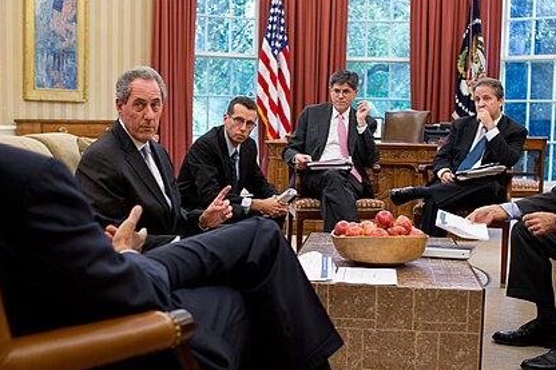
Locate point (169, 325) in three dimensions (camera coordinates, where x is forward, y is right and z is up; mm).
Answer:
(1604, -202, -260)

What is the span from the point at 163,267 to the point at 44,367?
1.98ft

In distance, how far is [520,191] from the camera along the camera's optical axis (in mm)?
7923

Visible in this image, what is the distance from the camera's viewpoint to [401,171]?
25.0 ft

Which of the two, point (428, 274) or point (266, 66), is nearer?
point (428, 274)

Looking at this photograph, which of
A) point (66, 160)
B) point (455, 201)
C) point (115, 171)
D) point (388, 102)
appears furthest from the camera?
point (388, 102)

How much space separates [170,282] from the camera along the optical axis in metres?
2.02

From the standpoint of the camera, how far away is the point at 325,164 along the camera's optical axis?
20.4 feet

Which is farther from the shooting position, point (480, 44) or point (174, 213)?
point (480, 44)

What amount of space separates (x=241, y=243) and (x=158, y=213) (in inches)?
62.4

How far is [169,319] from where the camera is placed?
1615mm

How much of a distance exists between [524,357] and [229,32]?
645cm

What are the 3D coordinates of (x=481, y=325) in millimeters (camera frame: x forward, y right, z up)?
(3295, 776, -534)

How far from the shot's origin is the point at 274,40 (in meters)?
9.21

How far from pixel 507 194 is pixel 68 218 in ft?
15.6

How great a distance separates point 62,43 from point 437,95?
3.98 metres

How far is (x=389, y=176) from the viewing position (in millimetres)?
7632

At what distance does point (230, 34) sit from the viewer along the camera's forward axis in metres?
9.75

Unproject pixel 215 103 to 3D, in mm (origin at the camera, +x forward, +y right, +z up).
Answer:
(9809, -700, 917)

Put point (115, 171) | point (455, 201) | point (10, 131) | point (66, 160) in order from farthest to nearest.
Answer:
point (10, 131) → point (455, 201) → point (66, 160) → point (115, 171)

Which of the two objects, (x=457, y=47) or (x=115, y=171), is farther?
(x=457, y=47)

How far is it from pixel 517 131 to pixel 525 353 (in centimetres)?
227

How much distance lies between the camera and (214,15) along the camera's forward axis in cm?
968
